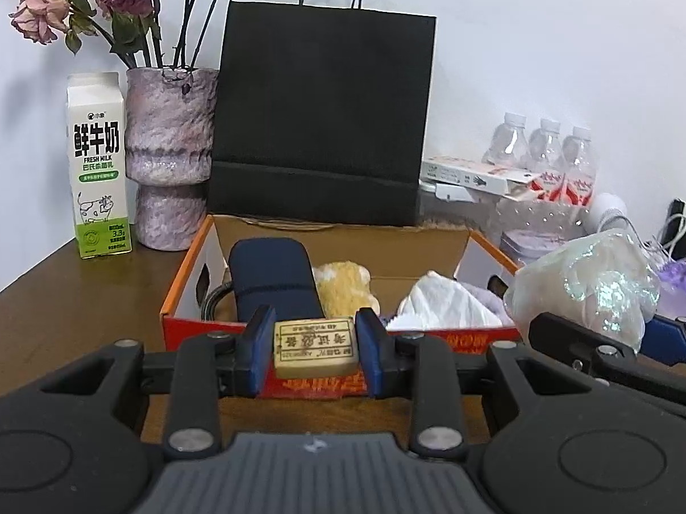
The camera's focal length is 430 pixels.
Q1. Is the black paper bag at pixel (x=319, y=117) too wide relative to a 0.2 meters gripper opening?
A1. yes

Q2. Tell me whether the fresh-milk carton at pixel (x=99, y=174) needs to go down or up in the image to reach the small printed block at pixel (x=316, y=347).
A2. down

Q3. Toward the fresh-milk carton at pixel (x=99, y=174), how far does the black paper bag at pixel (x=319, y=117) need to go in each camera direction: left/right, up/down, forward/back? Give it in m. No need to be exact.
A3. 0.27 meters to the left, then 0.07 meters down, then 0.02 meters back

